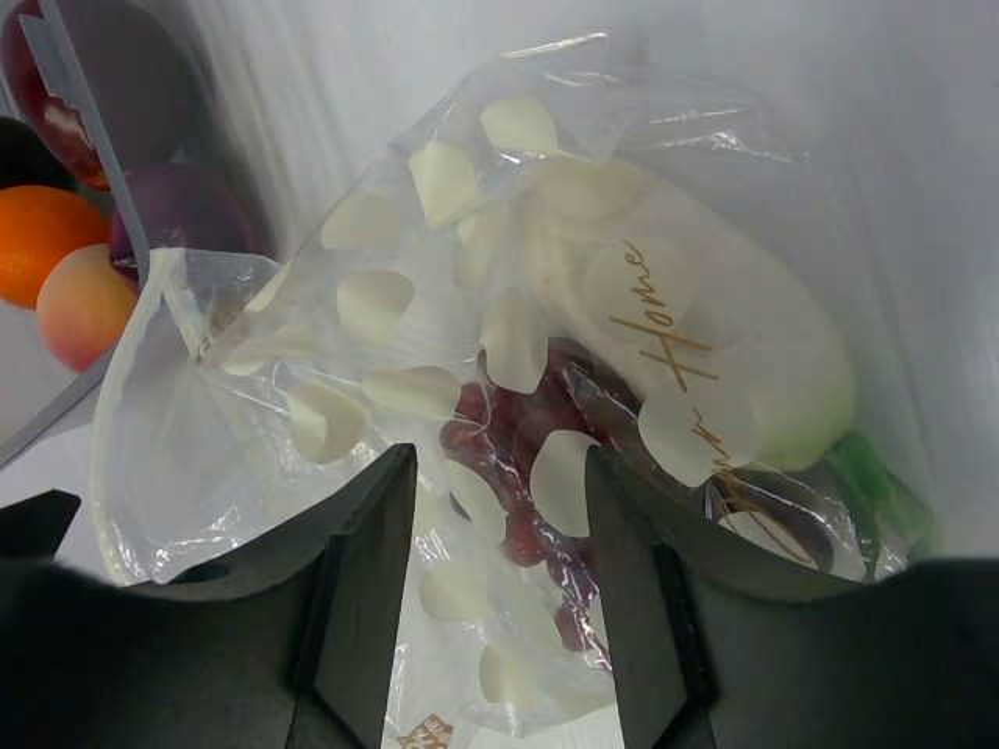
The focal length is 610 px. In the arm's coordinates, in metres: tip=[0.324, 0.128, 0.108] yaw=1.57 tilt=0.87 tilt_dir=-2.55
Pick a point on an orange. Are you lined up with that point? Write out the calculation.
Orange: pixel (47, 222)
Spot straight below the gripper: (531, 445)
Error right in the picture ≈ -0.340 m
Error up in the picture ≈ 0.076 m
Picture right, in the arm's axes = (cos(yaw), sin(yaw)) = (cos(1.57), sin(1.57)) = (0.001, 1.000)
Picture up, in the arm's axes = (-sin(yaw), cos(yaw)) = (-1.000, 0.001)
Move = error right × picture right + error up × picture up = -0.340 × (0.001, 1.000) + 0.076 × (-1.000, 0.001) = (-0.076, -0.340) m
Goal = tip + move = (0.324, 0.128) + (-0.076, -0.340) = (0.248, -0.212) m
Distance to move = √((-0.076)² + (-0.340)²) = 0.348 m
Lined up (within 0.02 m)? 0.348 ≥ 0.02, so no
